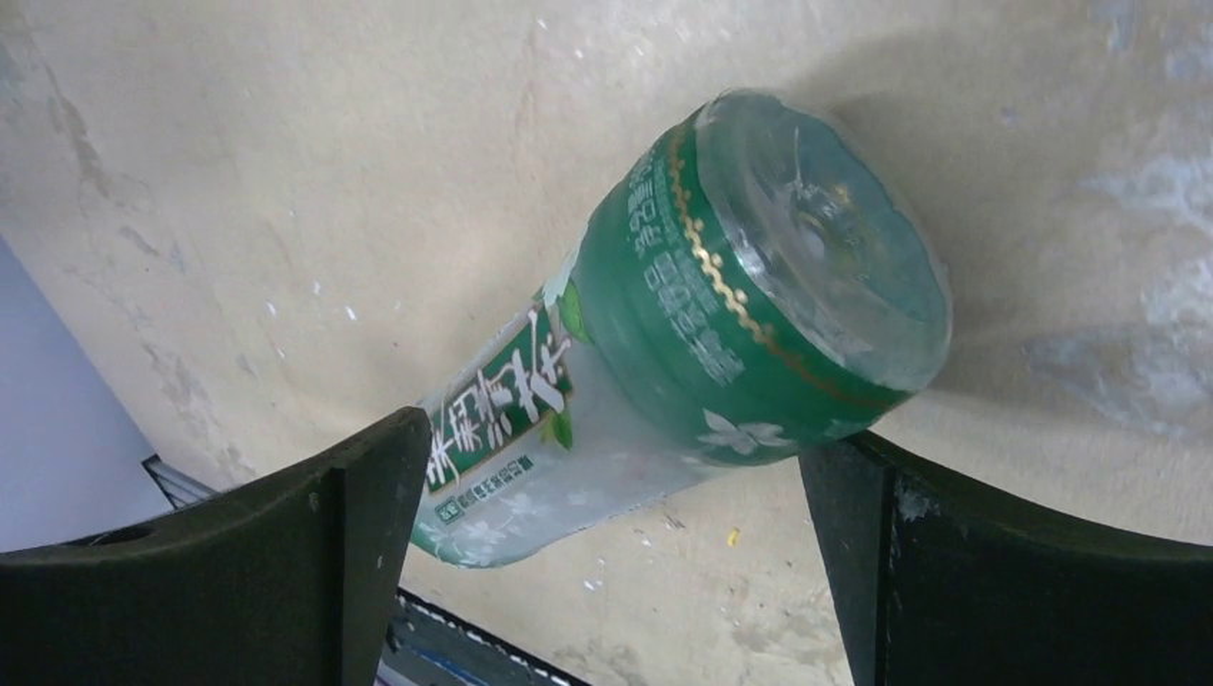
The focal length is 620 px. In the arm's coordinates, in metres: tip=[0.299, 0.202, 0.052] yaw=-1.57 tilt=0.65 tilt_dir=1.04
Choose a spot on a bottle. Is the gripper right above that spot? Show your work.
Bottle: pixel (734, 325)
Going straight down, the gripper lands at: (611, 416)
Error right in the picture ≈ 0.037 m
Error up in the picture ≈ 0.049 m
Picture right, in the arm's axes = (cos(yaw), sin(yaw)) = (cos(-1.57), sin(-1.57)) = (0.001, -1.000)
Picture up, in the arm's axes = (-sin(yaw), cos(yaw)) = (1.000, 0.001)
Move = error right × picture right + error up × picture up = 0.037 × (0.001, -1.000) + 0.049 × (1.000, 0.001) = (0.049, -0.037) m
New position = tip + move = (0.299, 0.202) + (0.049, -0.037) = (0.348, 0.165) m
Distance to move = √(0.049² + (-0.037)²) = 0.061 m
Lined up (within 0.02 m)? 0.061 ≥ 0.02, so no
